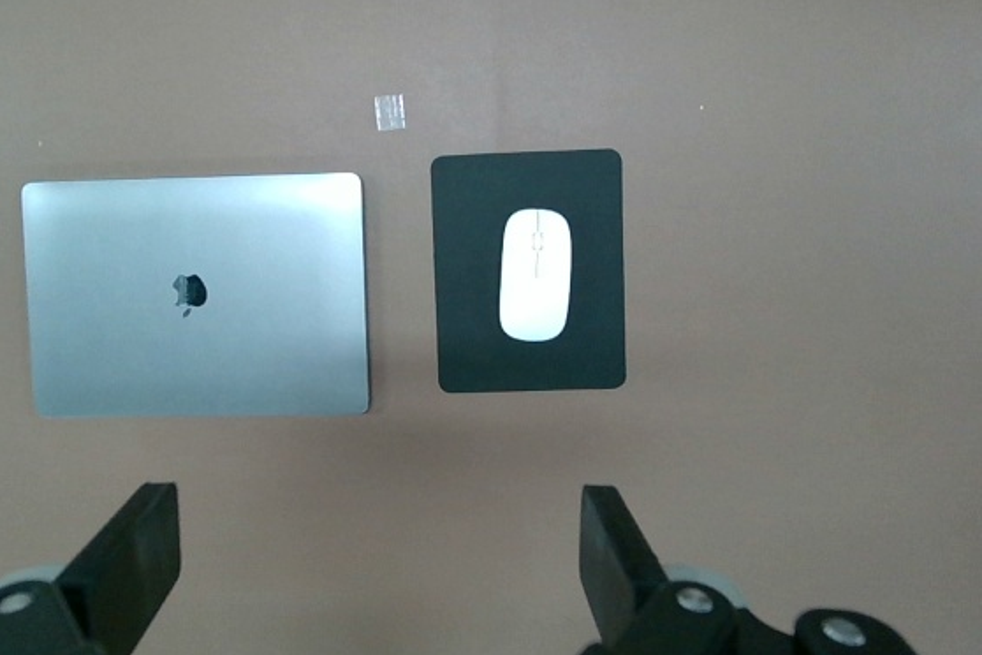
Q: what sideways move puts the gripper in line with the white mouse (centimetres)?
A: 10.7 centimeters to the right
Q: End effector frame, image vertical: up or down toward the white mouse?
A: up
